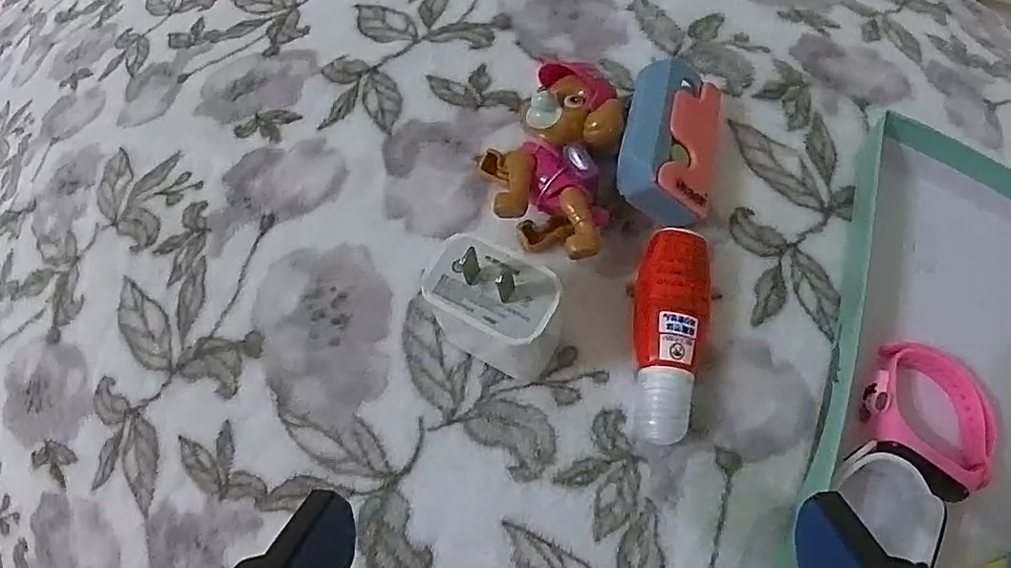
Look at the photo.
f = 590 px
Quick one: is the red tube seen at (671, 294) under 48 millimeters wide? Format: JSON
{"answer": true}

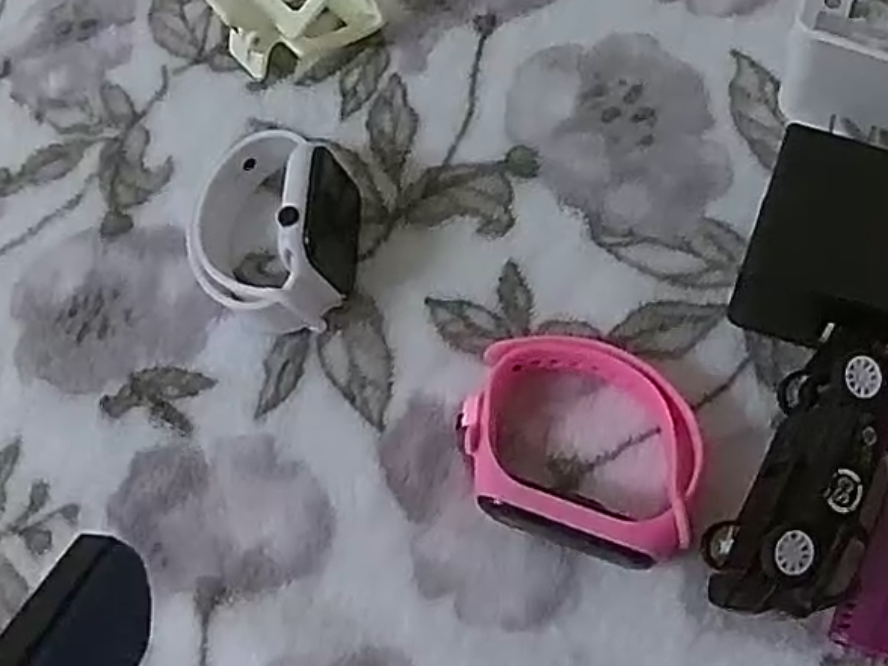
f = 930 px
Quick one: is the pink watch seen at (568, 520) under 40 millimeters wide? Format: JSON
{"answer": false}

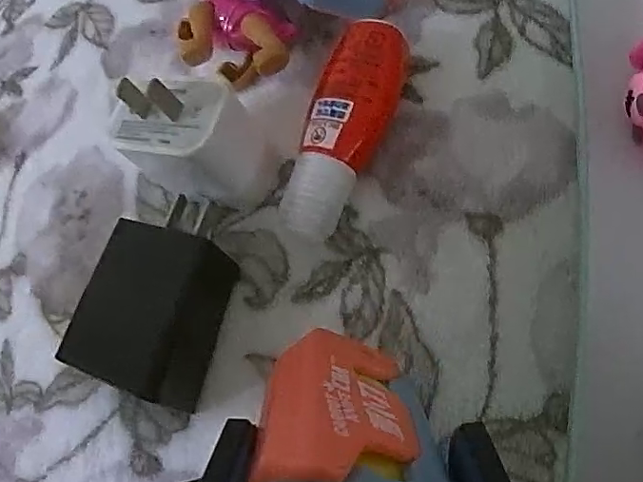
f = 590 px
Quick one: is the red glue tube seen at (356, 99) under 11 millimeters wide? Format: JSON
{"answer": false}

